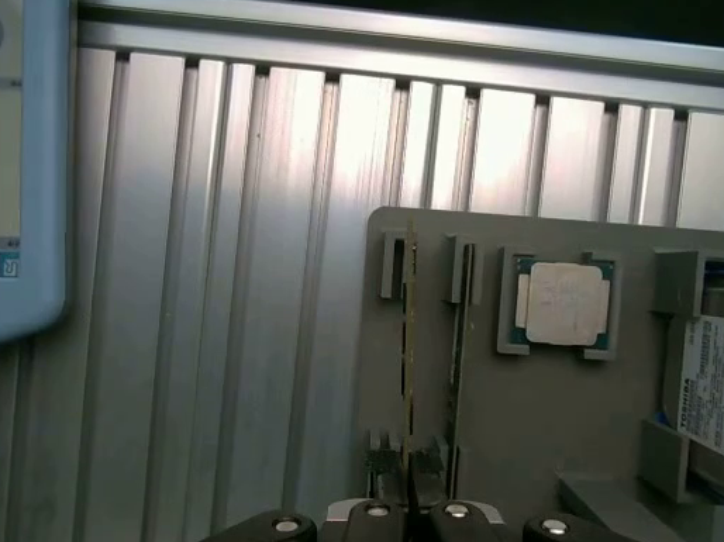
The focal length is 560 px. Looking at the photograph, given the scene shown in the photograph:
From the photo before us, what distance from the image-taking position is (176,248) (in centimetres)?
31.4

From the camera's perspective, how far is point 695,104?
316 millimetres

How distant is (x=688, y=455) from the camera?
10.63 inches

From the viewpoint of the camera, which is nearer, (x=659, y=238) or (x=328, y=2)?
(x=659, y=238)

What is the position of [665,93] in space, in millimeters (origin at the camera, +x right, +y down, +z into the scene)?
(173, -101, 317)

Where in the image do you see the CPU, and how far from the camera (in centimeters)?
(564, 304), 29.4 centimeters

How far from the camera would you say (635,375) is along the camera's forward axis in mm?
307

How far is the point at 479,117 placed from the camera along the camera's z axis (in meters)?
0.316

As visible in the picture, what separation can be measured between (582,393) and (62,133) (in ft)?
1.020

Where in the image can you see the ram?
(409, 363)

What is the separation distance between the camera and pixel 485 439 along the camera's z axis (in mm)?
306

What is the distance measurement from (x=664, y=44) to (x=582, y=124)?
6.6cm

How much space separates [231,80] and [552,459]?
279 millimetres

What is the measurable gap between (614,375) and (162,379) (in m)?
0.254

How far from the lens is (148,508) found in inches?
12.25

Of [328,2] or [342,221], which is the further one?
[328,2]

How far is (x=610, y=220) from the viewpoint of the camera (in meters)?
0.315

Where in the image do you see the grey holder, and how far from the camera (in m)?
(531, 420), 0.306 m

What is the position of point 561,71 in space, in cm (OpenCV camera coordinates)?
(11.3, -11.4, 31.7)

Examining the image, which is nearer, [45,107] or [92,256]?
[45,107]
